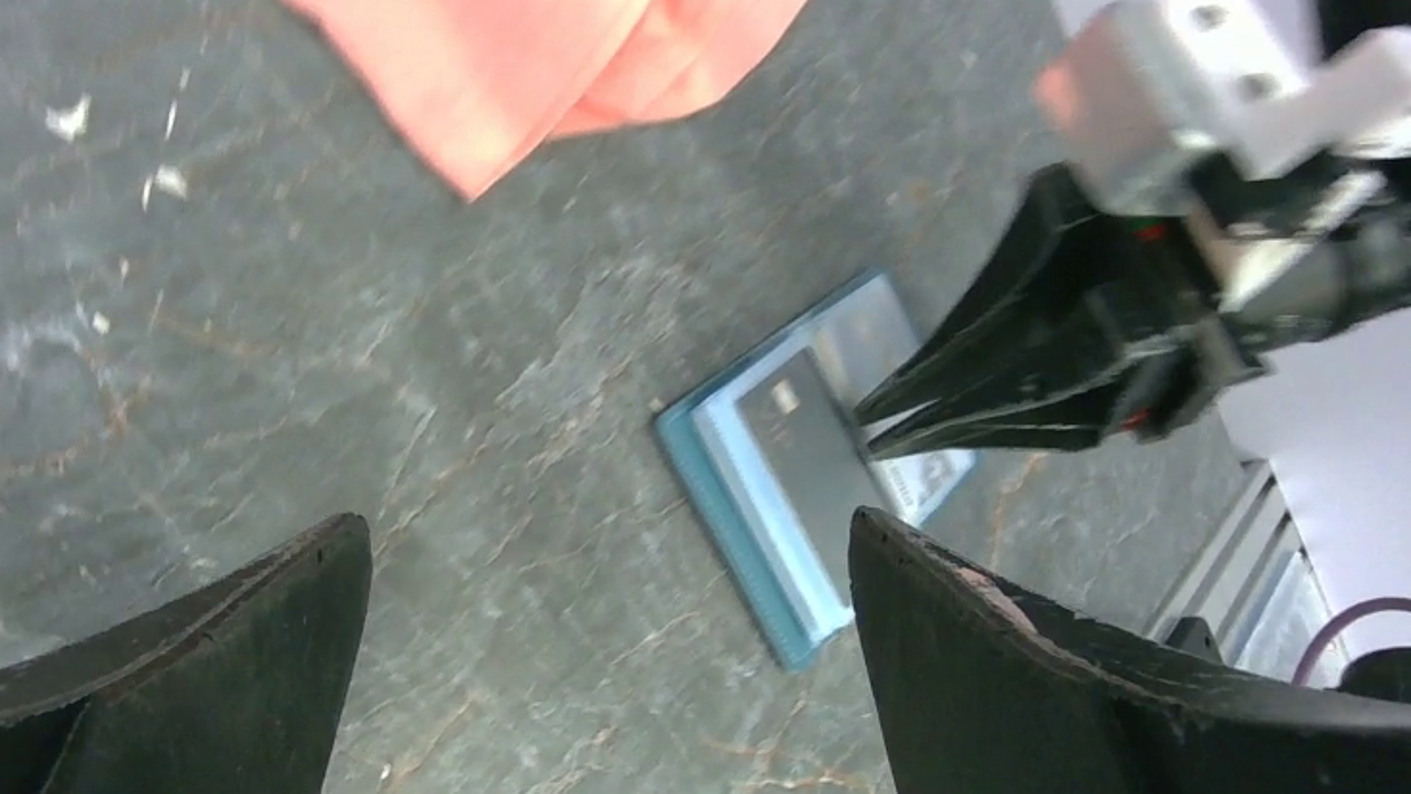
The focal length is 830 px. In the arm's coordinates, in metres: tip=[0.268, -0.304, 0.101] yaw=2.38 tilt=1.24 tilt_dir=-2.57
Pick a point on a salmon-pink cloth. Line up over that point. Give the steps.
Salmon-pink cloth: pixel (510, 54)
Where the gripper would land: (407, 578)
Error right in the picture ≈ 0.014 m
Error up in the picture ≈ 0.161 m
Picture right, in the arm's axes = (cos(yaw), sin(yaw)) = (cos(2.38), sin(2.38)) = (-0.724, 0.690)
Picture up, in the arm's axes = (-sin(yaw), cos(yaw)) = (-0.690, -0.724)
Move = error right × picture right + error up × picture up = 0.014 × (-0.724, 0.690) + 0.161 × (-0.690, -0.724) = (-0.121, -0.107) m
Goal = tip + move = (0.268, -0.304) + (-0.121, -0.107) = (0.147, -0.411) m
Distance to move = √((-0.121)² + (-0.107)²) = 0.162 m
Lined up already (within 0.02 m)? 0.162 ≥ 0.02, so no
